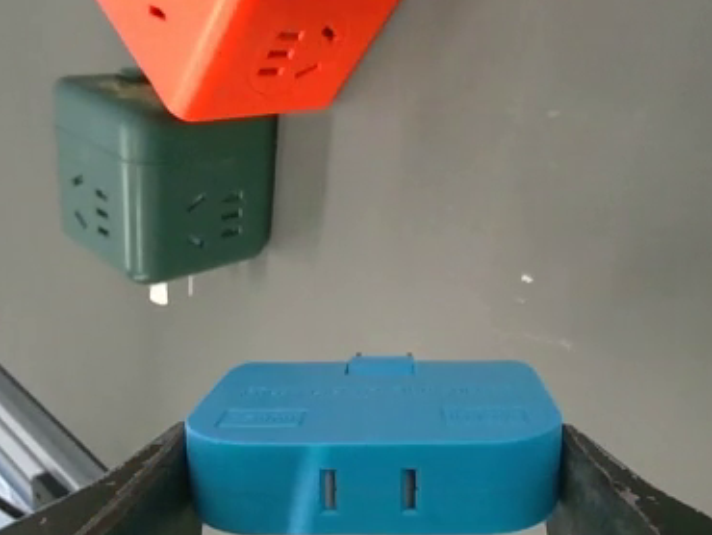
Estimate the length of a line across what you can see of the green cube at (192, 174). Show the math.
Physical span: about 7.2 cm
Opposite edges: (58, 174), (274, 174)
Span in the image = 274 - 58 = 216 px
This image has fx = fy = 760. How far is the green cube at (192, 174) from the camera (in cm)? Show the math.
Distance = focal length * physical span / span in the image = 760 * 7.2 / 216 = 25.3 cm
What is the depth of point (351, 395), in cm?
14.3
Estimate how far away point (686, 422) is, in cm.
19.3
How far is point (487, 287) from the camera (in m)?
0.223
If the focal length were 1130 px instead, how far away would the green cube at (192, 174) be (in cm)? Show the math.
Distance = focal length * physical span / span in the image = 1130 * 7.2 / 216 = 37.7 cm
